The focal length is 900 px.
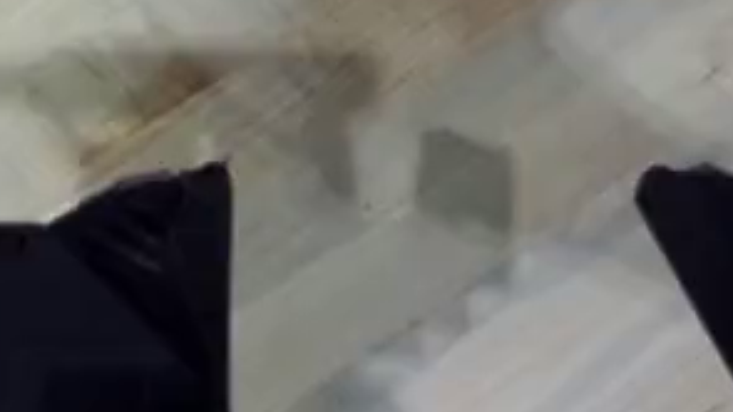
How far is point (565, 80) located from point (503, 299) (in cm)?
10.4

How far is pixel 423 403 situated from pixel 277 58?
168 millimetres

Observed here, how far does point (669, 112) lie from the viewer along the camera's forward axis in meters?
0.441

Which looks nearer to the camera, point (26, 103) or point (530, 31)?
point (26, 103)

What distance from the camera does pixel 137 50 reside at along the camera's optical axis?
0.385 meters

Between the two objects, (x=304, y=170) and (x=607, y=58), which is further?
(x=607, y=58)

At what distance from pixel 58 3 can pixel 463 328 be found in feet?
0.761

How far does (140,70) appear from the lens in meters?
0.386

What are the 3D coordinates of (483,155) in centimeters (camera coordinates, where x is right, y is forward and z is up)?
(5.2, 42.3, 2.4)

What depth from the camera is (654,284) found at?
444 millimetres

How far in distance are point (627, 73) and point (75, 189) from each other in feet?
0.842

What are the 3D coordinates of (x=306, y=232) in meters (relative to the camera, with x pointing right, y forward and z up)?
(-0.027, 0.407, -0.011)

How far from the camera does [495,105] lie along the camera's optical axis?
1.386ft

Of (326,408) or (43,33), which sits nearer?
(43,33)

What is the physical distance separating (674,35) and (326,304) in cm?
20.3

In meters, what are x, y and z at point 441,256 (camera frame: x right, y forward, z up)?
(0.032, 0.421, -0.022)

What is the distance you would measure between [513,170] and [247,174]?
121 mm

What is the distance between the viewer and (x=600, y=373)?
1.445 ft

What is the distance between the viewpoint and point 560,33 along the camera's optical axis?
427mm

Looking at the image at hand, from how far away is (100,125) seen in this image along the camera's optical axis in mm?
383

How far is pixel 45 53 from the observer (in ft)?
1.234
